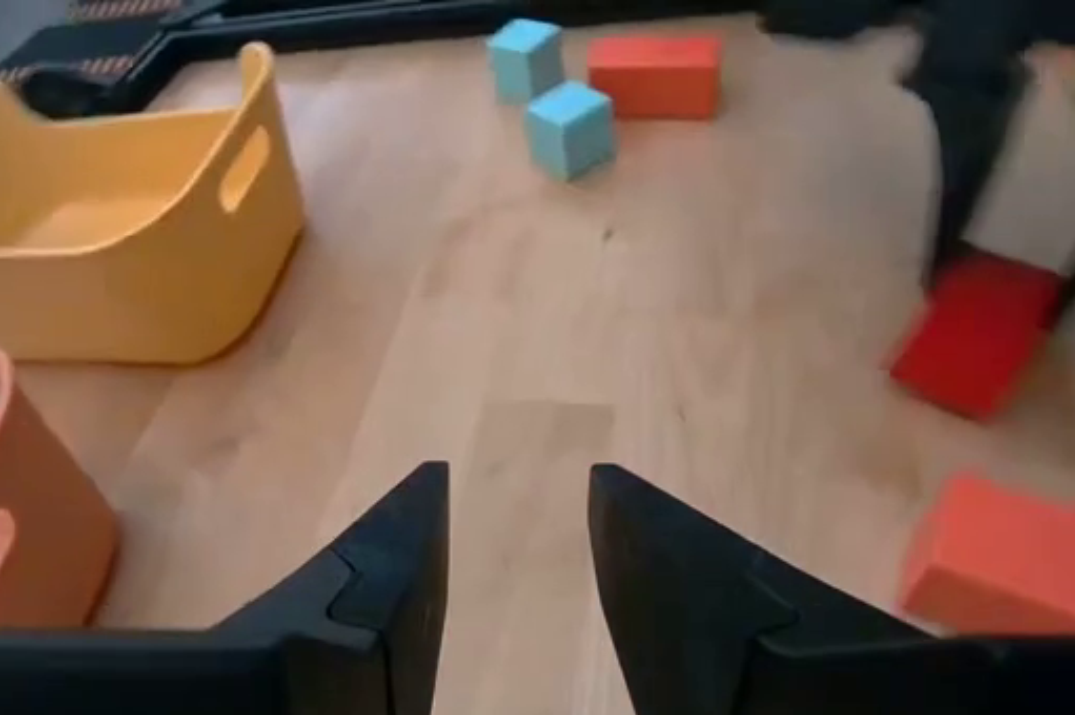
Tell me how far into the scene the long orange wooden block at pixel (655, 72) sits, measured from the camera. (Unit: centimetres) About 32.3 cm from the camera.
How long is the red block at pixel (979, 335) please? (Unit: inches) 2.0 in, roughly.
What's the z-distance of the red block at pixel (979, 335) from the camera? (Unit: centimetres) Looks like 20.5 cm.
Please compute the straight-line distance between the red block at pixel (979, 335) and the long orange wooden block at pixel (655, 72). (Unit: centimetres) I get 19.0 cm.
